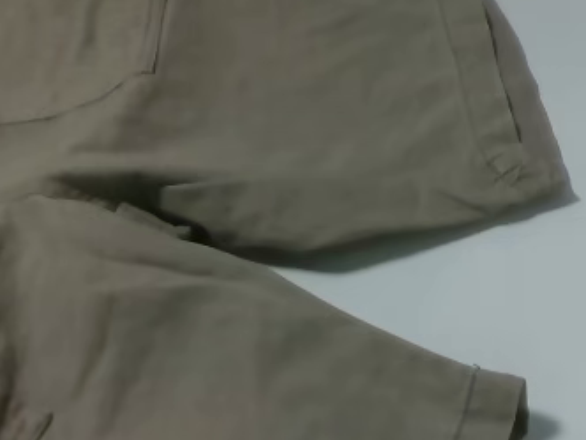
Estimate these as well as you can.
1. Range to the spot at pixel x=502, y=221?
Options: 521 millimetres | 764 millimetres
521 millimetres
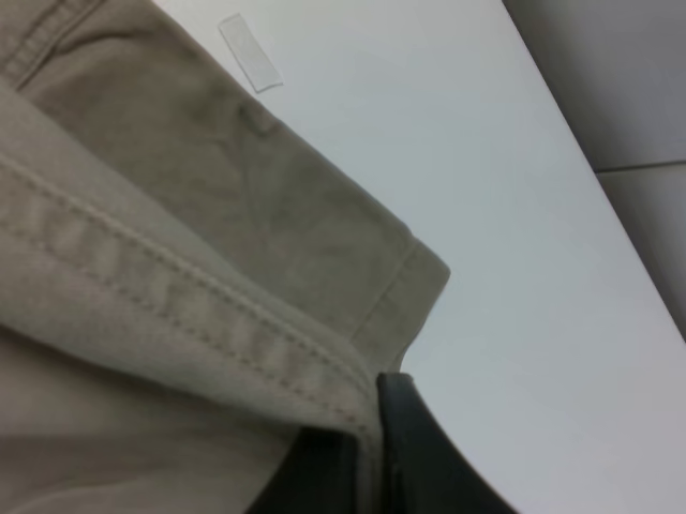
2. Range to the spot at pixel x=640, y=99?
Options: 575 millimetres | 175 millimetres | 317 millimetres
317 millimetres
